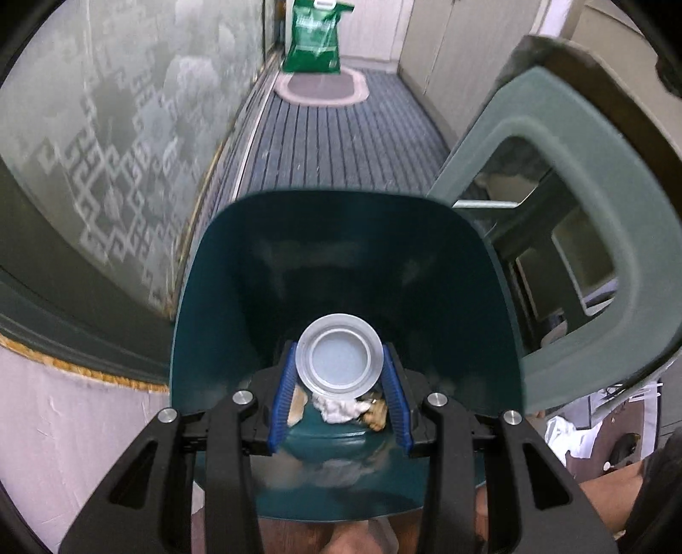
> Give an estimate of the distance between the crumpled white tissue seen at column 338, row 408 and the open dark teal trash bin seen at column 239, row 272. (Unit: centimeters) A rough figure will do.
It comes to 24cm.
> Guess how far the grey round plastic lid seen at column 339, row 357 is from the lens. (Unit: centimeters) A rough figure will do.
12cm, roughly.
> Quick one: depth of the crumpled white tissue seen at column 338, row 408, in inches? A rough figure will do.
Looks like 14in.
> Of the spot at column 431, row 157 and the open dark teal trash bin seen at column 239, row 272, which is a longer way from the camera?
The more distant is the spot at column 431, row 157.
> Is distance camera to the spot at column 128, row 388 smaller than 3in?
No.
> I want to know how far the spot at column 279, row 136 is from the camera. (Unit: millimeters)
The spot at column 279, row 136 sits about 658mm away.
